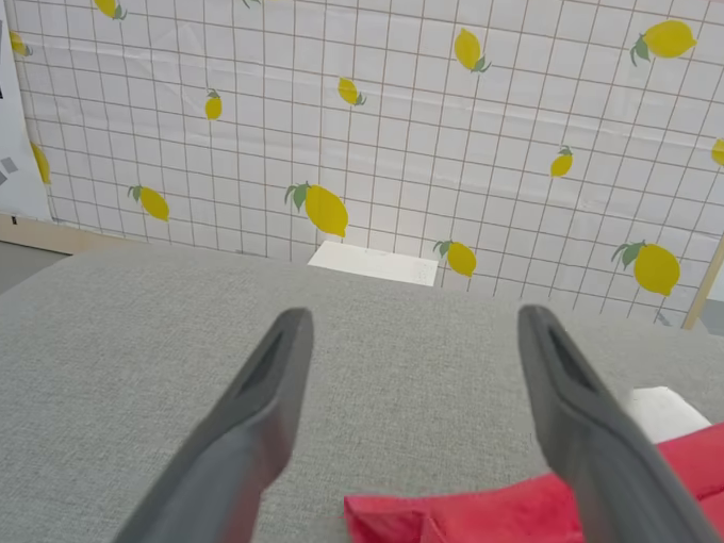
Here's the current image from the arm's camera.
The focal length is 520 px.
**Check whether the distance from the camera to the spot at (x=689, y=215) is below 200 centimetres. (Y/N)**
Y.

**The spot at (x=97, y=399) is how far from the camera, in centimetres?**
29.2 centimetres.

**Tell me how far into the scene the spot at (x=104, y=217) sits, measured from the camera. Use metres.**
Close to 1.080 metres.

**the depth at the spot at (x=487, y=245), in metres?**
It's roughly 0.925 metres from the lens.

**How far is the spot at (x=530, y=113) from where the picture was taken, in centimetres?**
I'd say 80.9 centimetres.

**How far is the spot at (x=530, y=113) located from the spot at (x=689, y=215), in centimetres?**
About 31.4 centimetres.

